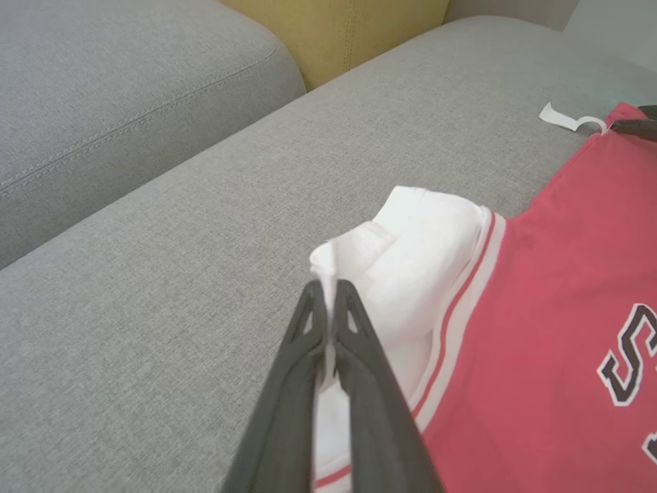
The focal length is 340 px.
From where this photo was taken, how far away is the spot at pixel 391,398?

0.064 m

The spot at pixel 181,203 from the spot at pixel 524,88, distance?

0.349 m

I'd like to know how much farther the spot at pixel 252,118 is than the spot at pixel 519,83 from where the camera is.

0.092 m

Compared with the spot at pixel 197,81, is the spot at pixel 32,355 closer to the camera? Yes or no?

yes

Let me know the depth of the spot at pixel 181,203.

0.236 m

Depth of the spot at pixel 524,88 from the viewer?

0.343 m

